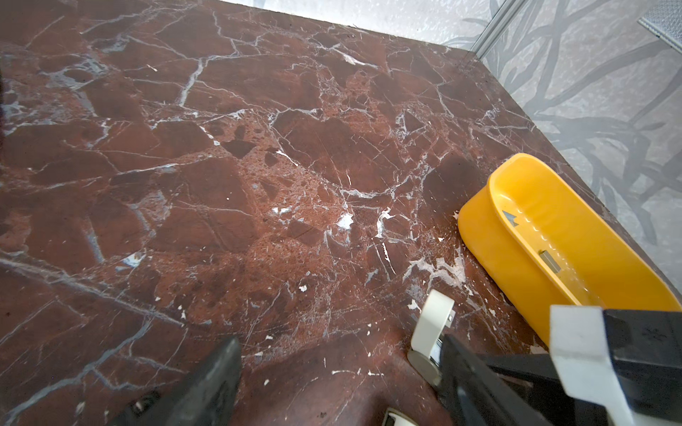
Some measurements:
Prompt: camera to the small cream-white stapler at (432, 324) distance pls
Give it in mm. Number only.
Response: 163

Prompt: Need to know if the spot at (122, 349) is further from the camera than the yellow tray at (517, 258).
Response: No

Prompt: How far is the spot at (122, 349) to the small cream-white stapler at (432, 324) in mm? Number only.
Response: 198

